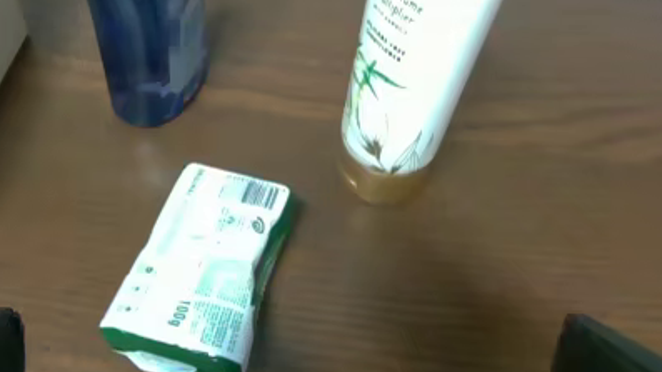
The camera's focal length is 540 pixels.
Query: On screen, is the white Pantene tube positioned down or up compared with the green-white packet?
Result: up
Query: Is the white Pantene tube to the left or right of the spray bottle in the image?
Result: right
Query: Quick question: up or down in the image to get the gripper closer to the spray bottle?
Result: up
